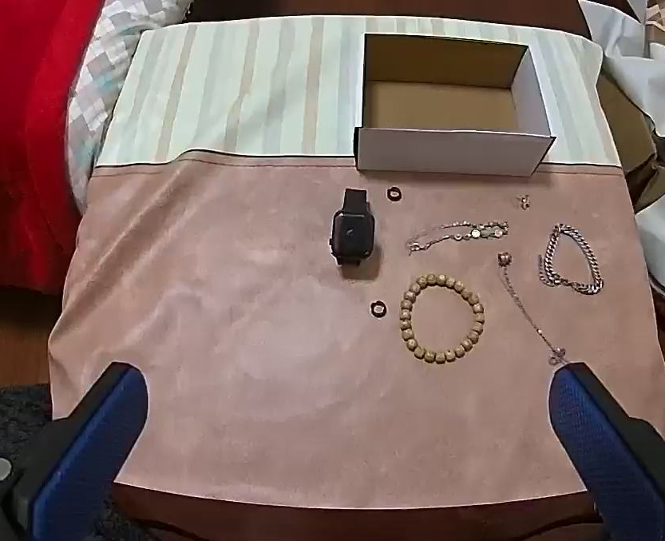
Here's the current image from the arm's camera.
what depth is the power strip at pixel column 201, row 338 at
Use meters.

not found

How far is the spot at pixel column 176, row 489 away from the spot at pixel column 525, row 503? Use meters.

0.290

Give a pixel on the table, and its distance along the optical axis in meters.

column 261, row 447, 0.383 m

Give me the depth of the spot at pixel column 278, row 355. Use meters.

0.410

